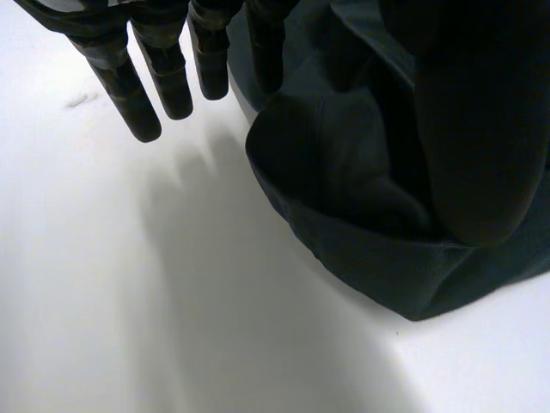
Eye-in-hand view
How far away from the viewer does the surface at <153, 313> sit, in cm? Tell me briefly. The camera is 17.8 cm from the surface at <153, 313>.
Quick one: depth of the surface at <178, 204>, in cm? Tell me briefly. 20.4 cm or so.
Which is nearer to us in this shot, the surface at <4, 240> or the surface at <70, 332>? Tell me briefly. The surface at <70, 332> is nearer the lens.
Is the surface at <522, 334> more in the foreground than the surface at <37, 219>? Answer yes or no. Yes.
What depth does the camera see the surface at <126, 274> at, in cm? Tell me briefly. Roughly 18.9 cm from the viewpoint.
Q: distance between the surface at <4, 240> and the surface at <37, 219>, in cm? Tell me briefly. It's about 2.2 cm.
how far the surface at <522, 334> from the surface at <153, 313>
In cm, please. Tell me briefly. My estimate is 18.2 cm.
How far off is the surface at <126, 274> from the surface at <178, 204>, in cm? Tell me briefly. That's roughly 4.9 cm.
